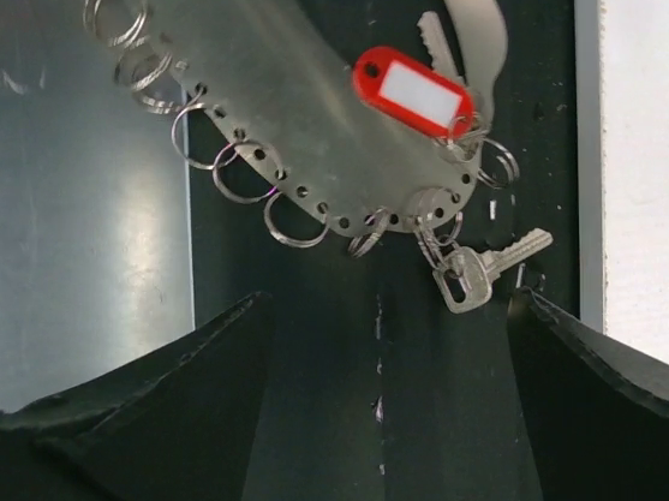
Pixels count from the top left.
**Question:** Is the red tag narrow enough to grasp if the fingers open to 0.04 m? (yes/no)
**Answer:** Yes

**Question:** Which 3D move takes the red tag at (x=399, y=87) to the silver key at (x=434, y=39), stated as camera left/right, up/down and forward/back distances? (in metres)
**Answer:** Right: 0.014 m; up: 0.026 m; forward: 0.026 m

